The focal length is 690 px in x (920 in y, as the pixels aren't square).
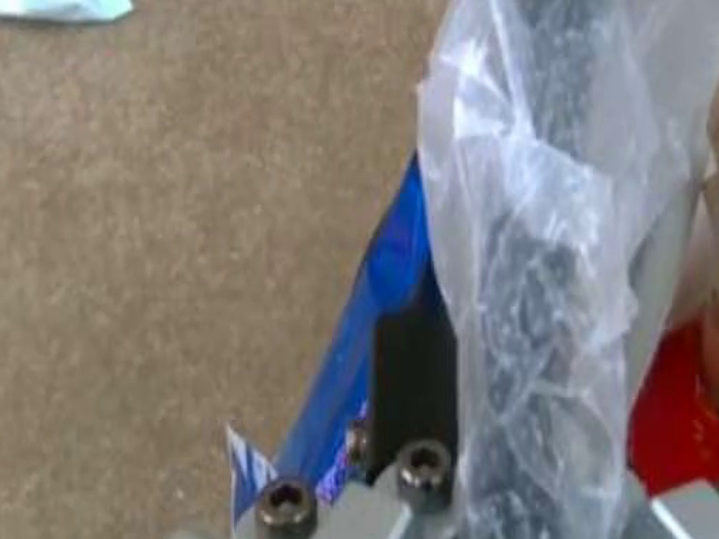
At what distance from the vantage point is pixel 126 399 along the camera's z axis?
430mm

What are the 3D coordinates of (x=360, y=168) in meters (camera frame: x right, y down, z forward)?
(0.002, -0.055, 0.510)

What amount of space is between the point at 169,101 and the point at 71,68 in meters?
0.070

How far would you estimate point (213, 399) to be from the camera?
1.436 ft

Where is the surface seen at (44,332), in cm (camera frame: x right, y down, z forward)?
(-19.4, 3.0, 43.8)

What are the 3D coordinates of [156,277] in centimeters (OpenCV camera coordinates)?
(-13.1, 0.4, 46.0)

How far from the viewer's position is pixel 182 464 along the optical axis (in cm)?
42.1

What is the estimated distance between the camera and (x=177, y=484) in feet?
1.369

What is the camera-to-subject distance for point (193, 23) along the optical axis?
0.532m

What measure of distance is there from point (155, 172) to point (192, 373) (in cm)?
11.4

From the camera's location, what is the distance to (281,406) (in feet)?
1.446

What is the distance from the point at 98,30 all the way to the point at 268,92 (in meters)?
0.127

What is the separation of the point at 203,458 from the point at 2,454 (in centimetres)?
11.4

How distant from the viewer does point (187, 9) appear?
0.535 m

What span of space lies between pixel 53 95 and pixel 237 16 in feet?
0.456

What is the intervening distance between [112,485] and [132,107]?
0.664ft

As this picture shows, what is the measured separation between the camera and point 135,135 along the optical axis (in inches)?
19.44

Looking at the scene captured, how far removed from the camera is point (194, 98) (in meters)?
0.510
